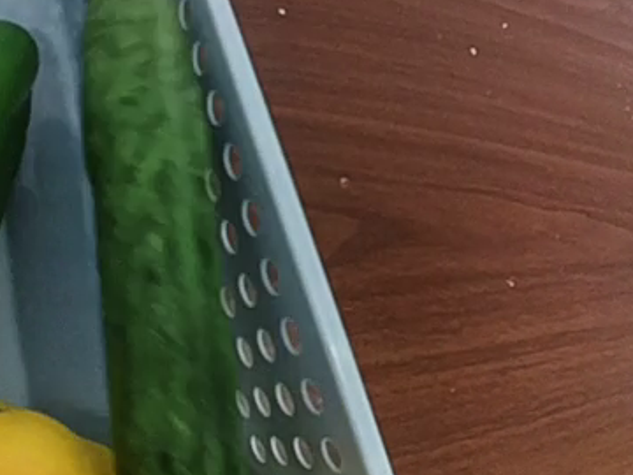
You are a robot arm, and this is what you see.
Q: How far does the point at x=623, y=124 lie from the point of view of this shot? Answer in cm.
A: 35.1 cm
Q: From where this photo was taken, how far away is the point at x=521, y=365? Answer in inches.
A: 10.0 in
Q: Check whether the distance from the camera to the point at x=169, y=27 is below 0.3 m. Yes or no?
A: yes
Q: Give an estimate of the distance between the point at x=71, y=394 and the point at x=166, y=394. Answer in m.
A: 0.071 m
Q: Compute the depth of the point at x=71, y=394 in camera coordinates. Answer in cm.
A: 17.2 cm
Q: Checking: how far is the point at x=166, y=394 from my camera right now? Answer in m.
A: 0.119 m
